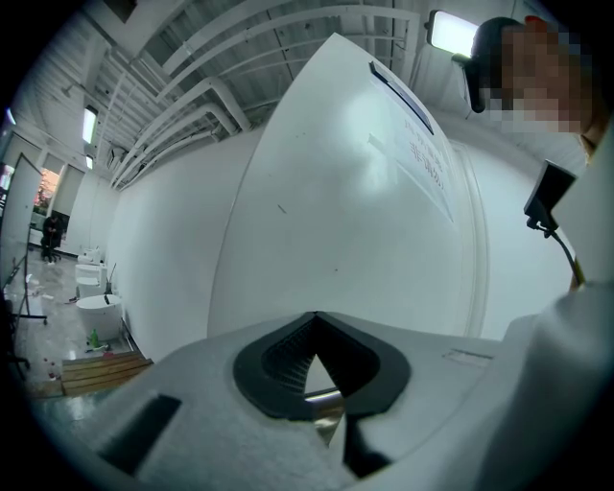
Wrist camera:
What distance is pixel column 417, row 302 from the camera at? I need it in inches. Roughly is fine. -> Approximately 7 inches.
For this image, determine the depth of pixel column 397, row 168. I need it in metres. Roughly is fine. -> Approximately 0.17 metres.
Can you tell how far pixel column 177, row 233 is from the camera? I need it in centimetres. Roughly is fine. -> Approximately 95 centimetres.
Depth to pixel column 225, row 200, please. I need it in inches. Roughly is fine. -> Approximately 38 inches.
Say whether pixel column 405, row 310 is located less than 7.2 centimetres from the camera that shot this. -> Nope.
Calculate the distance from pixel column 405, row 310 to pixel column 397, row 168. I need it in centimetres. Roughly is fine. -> Approximately 19 centimetres.
